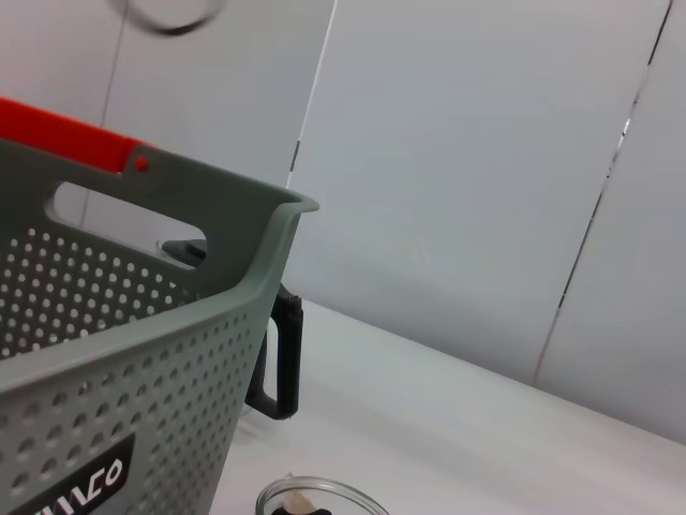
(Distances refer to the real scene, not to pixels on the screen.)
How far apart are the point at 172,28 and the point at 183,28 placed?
0.058 ft

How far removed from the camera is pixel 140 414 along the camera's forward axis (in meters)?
0.22

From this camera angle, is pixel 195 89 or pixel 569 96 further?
pixel 195 89

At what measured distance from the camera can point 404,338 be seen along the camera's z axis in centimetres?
82.5

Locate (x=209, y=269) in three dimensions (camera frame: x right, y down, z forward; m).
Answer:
(-0.073, 0.005, 0.378)

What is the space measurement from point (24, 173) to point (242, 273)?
0.15 meters

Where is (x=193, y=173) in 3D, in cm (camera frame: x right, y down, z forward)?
(-8.2, -5.1, 37.8)

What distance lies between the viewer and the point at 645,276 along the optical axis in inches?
29.98

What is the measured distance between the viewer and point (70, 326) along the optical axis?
0.41 m

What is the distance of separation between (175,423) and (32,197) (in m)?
0.22

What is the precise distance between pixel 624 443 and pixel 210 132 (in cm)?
63.2

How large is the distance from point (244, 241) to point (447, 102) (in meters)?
0.51

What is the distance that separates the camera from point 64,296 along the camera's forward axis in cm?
40.7

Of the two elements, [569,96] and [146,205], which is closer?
[146,205]

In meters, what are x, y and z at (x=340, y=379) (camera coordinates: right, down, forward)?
(0.004, 0.114, 0.632)

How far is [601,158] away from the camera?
0.76m

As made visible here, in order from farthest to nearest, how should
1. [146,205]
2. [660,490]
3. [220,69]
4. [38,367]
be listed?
[220,69], [660,490], [146,205], [38,367]

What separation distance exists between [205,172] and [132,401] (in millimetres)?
189

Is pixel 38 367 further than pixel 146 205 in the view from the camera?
No

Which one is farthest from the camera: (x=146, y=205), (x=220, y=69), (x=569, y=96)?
(x=220, y=69)

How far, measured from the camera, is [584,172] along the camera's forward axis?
0.77 meters

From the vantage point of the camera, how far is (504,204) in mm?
798

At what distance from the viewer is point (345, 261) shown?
86.4 cm
